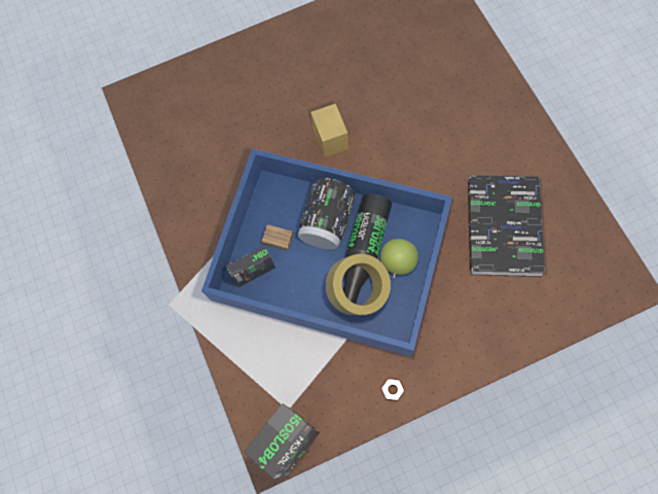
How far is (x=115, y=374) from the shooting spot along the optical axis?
7.086 ft

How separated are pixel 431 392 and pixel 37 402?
154.8 cm

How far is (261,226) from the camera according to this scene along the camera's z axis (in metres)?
1.28

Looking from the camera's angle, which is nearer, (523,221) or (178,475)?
(523,221)

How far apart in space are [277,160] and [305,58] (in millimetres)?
296

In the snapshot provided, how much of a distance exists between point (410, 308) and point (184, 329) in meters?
1.19

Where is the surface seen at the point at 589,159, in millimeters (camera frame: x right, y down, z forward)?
(946, -319, 2309)

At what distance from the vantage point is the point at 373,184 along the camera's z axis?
122.4cm

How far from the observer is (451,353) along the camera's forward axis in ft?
3.88

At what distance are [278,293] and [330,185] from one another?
232 mm

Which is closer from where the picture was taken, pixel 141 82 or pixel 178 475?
pixel 141 82

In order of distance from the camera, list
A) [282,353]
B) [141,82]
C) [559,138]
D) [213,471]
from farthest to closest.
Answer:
[213,471] → [141,82] → [559,138] → [282,353]

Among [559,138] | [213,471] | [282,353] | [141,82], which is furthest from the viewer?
[213,471]

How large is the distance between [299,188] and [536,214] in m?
0.47

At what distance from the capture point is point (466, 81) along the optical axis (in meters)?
1.36

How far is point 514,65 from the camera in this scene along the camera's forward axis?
1.37 m

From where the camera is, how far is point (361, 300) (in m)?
1.22

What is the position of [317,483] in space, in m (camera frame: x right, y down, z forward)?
(-0.037, 0.748, 2.015)

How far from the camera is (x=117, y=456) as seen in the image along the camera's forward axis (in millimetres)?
2075

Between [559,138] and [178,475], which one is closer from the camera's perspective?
[559,138]

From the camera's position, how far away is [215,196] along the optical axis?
1.31 m

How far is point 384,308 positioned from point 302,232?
21.2cm

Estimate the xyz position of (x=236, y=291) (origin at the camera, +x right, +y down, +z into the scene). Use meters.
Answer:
(-0.179, 0.087, 1.239)
